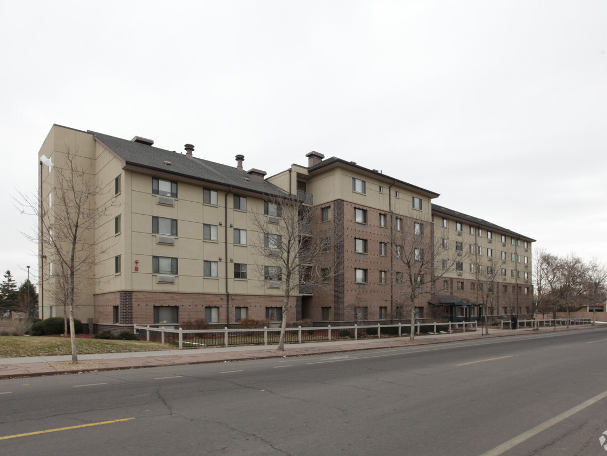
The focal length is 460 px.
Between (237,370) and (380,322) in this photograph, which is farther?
(380,322)

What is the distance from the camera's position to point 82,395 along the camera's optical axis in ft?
30.7

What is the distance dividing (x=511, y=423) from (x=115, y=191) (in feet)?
88.0

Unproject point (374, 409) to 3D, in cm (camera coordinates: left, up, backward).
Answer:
(-127, -324, -822)

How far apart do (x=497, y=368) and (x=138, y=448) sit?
11.8m

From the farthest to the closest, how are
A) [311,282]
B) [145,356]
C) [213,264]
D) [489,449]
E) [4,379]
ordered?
[213,264] → [311,282] → [145,356] → [4,379] → [489,449]

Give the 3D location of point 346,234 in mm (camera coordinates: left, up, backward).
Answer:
(-3341, -514, -35952)

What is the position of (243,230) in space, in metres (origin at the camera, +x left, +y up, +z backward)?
(4.33, -0.20, -33.02)

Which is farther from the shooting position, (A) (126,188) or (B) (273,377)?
(A) (126,188)

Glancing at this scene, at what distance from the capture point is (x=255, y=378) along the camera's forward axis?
1190cm

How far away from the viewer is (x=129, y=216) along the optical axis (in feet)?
89.2

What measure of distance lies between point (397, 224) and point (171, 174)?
20764 mm

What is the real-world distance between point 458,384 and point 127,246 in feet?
70.2

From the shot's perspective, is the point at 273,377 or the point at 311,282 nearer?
the point at 273,377

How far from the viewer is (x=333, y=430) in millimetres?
6734

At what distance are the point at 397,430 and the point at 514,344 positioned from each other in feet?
69.7

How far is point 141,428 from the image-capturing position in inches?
261

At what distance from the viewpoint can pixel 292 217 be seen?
2362 cm

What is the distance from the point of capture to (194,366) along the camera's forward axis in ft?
50.2

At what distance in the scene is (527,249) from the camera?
7125 centimetres

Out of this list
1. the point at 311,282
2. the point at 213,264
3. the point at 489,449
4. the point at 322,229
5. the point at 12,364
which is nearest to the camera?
the point at 489,449

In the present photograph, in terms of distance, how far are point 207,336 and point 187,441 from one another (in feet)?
64.8

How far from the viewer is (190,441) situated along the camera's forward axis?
6045 millimetres
